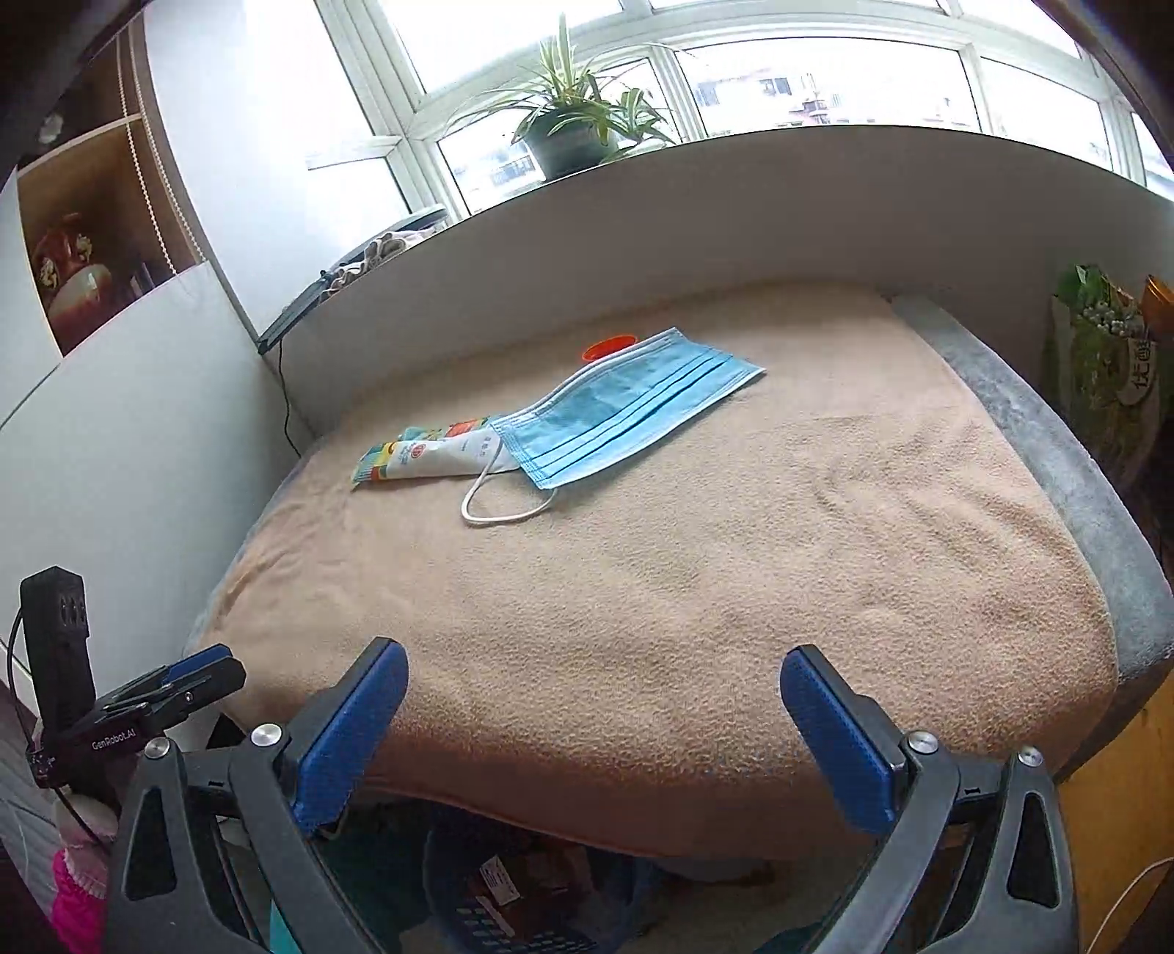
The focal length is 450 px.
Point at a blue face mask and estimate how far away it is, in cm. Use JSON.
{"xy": [630, 406], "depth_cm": 29.4}
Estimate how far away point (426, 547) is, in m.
0.264
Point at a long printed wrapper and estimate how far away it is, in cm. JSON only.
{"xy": [432, 454], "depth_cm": 32.3}
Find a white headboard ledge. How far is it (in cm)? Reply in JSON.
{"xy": [733, 190], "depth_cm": 33.3}
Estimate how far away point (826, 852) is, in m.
0.121
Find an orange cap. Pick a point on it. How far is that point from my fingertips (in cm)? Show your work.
Where the fingertips would meet: at (594, 633), depth ≈ 12.9 cm
Orange cap: at (609, 346), depth ≈ 34.4 cm
Forward = object depth - fingertip depth = 34.4 - 12.9 = 21.5 cm
Right of the fingertips ≈ 1.4 cm
Down from the fingertips ≈ -16.6 cm
Total distance = sqrt(forward^2 + right^2 + down^2) = sqrt(21.5^2 + 1.4^2 + (-16.6)^2) = 27.2 cm
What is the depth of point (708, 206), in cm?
35.1
